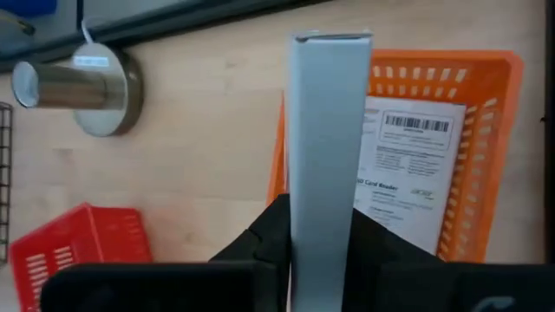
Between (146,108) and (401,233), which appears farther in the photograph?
(146,108)

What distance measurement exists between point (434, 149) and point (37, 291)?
16.34 inches

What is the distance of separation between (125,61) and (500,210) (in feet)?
1.15

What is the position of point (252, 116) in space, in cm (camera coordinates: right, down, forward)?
(-2.3, -3.7, 25.1)

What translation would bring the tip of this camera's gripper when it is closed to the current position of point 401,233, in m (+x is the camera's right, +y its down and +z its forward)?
(0.071, 0.032, 0.077)

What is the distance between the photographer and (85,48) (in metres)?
0.31

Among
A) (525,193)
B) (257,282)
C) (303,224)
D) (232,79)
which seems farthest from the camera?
(232,79)

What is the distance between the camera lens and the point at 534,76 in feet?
0.55

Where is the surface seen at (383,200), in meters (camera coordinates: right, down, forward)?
(0.071, 0.029, 0.191)

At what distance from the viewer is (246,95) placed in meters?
0.25

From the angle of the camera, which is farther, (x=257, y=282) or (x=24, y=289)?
(x=24, y=289)

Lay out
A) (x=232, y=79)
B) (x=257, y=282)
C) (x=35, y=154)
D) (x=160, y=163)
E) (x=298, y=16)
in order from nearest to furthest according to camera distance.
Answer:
(x=257, y=282), (x=298, y=16), (x=232, y=79), (x=160, y=163), (x=35, y=154)

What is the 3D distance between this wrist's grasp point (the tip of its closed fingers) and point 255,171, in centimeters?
14.3

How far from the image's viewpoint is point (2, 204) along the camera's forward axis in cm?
43.0

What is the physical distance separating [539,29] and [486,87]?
59 mm

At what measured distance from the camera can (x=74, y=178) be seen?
0.36m

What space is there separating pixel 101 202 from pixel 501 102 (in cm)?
38.8

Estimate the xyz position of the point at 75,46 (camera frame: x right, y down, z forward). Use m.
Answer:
(-0.255, -0.140, 0.350)

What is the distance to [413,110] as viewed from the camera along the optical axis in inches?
7.35

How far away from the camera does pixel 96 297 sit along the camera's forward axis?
0.04m

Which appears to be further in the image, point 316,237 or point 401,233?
point 401,233

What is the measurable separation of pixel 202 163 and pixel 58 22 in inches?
12.64

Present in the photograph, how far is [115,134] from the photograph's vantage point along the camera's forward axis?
12.40 inches

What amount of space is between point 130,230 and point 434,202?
275 mm

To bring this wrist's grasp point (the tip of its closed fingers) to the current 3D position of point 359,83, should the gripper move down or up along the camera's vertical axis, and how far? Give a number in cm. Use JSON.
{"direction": "up", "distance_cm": 3.3}

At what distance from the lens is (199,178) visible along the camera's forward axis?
274mm

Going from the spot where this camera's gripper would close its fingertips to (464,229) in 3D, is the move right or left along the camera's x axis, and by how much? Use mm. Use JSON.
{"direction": "right", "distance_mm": 91}
